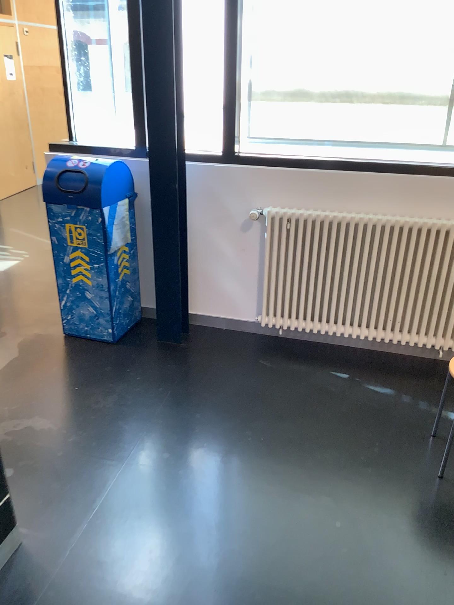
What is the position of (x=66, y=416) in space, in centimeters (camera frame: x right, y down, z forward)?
(-78, 58, 244)

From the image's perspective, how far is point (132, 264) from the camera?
3178 mm

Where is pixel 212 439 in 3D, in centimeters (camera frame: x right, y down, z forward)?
(-6, 66, 231)

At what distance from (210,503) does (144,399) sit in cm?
76

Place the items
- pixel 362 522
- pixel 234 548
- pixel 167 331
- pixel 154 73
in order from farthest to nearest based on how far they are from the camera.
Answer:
pixel 167 331, pixel 154 73, pixel 362 522, pixel 234 548

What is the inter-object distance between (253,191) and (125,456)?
160cm

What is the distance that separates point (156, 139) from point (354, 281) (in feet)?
4.44

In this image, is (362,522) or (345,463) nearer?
(362,522)

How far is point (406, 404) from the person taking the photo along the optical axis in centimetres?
258

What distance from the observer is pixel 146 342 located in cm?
311

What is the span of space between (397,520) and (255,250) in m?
1.65

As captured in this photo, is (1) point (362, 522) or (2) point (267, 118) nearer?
(1) point (362, 522)

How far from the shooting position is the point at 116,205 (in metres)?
2.94

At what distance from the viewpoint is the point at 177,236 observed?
2.86m

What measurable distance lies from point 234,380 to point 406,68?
73.8 inches

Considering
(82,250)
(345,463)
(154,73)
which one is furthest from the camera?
(82,250)

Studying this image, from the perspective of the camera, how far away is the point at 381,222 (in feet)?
9.01

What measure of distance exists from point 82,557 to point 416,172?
7.69 ft

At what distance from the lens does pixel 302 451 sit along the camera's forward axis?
225 centimetres

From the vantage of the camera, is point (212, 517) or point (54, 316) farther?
point (54, 316)

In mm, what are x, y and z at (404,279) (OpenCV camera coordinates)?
(992, -95, 2801)

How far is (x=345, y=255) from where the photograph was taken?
9.34 ft

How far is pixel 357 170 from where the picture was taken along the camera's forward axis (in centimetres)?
272
